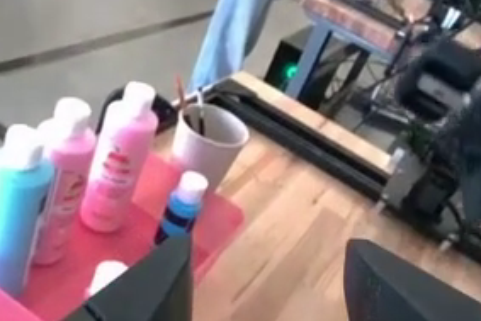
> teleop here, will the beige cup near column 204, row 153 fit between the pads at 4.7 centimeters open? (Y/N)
N
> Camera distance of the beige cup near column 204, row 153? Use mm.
602 millimeters
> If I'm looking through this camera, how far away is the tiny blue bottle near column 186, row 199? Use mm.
534 millimeters
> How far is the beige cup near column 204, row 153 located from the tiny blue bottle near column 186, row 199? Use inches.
3.3 inches
